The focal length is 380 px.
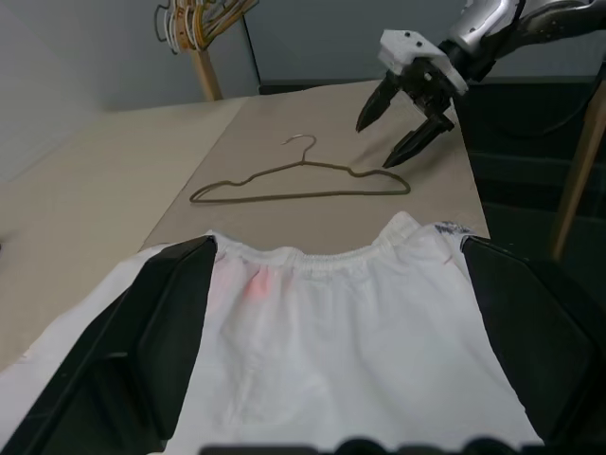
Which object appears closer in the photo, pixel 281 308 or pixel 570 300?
pixel 570 300

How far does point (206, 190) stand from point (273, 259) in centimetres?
20.2

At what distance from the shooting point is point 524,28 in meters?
0.352

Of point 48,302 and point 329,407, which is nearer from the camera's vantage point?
point 329,407

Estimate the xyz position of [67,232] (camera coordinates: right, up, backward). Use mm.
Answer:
(-311, -6, -489)

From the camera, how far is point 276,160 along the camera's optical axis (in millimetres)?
529

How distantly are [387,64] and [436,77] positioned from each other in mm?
50

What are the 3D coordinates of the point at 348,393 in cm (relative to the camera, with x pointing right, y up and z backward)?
(3.1, -10.9, -24.2)

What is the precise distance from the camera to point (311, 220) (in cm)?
41.0

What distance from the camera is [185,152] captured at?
61.3 cm

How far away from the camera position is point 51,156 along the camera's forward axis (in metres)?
0.720

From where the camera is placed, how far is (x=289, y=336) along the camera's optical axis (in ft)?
0.934

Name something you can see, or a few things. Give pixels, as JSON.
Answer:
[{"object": "wire hanger", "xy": [294, 196]}]

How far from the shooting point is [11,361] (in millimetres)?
335

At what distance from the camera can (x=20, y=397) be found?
29.4 cm

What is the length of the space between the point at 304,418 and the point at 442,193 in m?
0.276
